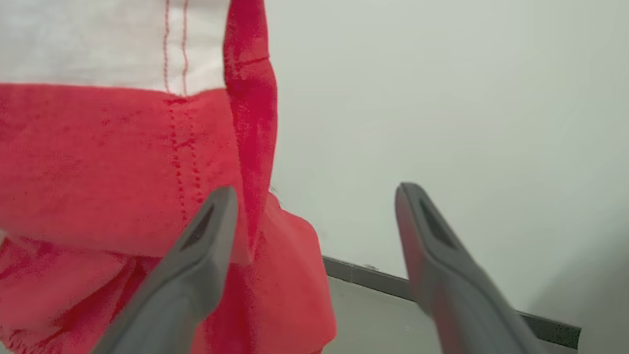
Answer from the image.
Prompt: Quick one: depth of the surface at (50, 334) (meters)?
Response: 0.135 meters or so.

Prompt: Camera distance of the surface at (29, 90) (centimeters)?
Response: Depth: 9.8 centimeters.

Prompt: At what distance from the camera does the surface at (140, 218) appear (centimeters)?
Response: 11.2 centimeters or so.

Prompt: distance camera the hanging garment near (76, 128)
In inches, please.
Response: I'd estimate 4.1 inches.

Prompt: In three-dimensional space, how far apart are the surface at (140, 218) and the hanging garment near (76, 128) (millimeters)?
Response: Roughly 29 millimeters.

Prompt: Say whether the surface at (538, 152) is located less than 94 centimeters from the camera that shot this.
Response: Yes.

